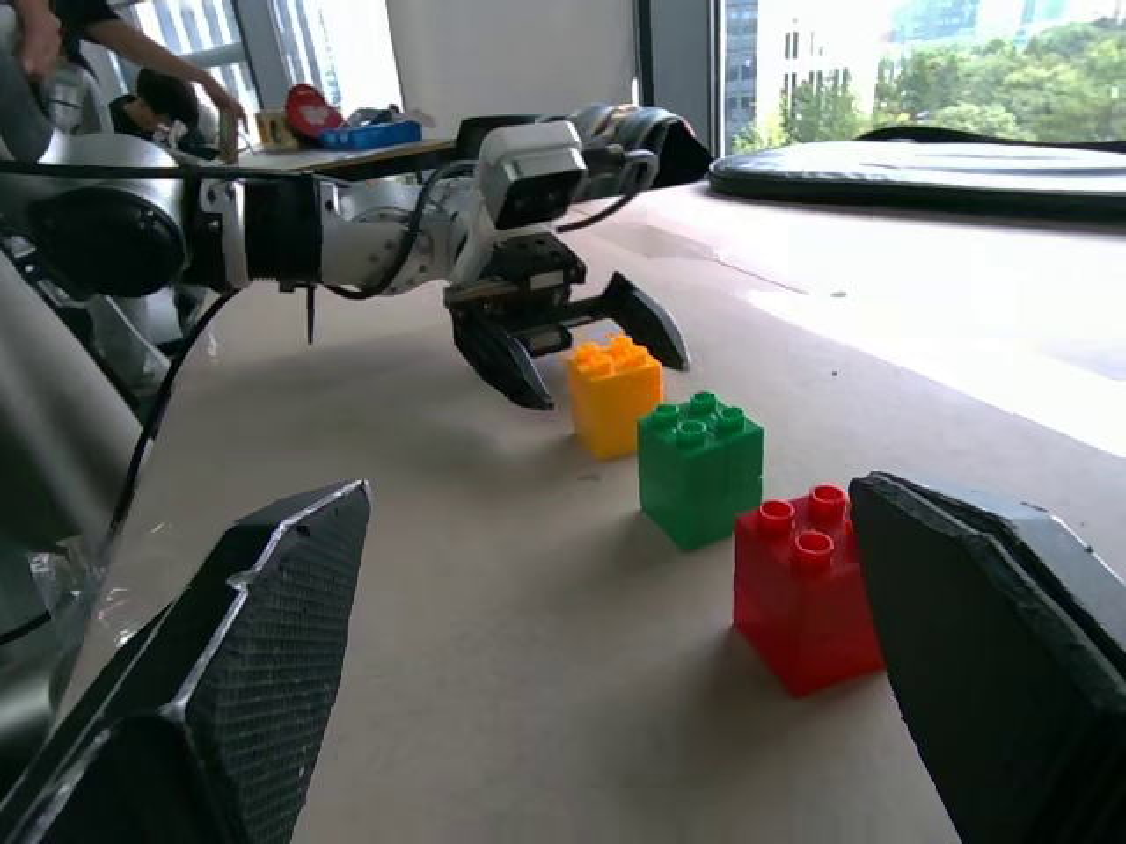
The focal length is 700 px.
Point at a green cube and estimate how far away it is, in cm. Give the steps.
Pixel: (701, 447)
Opposite edges: (701, 392), (701, 545)
Size in pixels = 545 − 392 = 153 px
Physical size ≈ 5.0 cm
Distance from the camera = focal length × physical size / size in pixels = 700 × 5.0 / 153 = 22.9 cm
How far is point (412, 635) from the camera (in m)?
0.205
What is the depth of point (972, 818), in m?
0.070
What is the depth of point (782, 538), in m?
0.168
